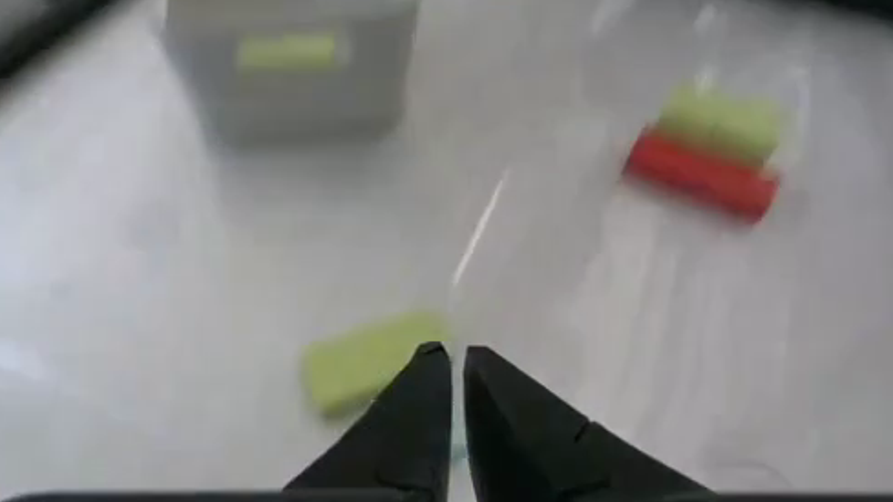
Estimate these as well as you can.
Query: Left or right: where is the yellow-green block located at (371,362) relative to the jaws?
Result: left
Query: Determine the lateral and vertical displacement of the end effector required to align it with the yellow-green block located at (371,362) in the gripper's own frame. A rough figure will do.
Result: left by 2 centimetres, down by 7 centimetres
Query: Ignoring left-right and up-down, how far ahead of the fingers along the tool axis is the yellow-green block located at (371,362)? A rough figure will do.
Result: around 12 centimetres
